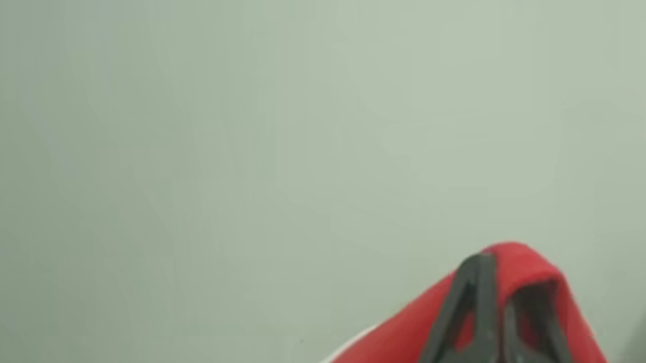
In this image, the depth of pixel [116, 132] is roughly 66 centimeters.
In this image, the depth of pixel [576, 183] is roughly 67 centimeters.
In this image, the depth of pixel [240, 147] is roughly 66 centimeters.
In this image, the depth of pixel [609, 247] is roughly 70 centimeters.
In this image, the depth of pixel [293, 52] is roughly 62 centimeters.
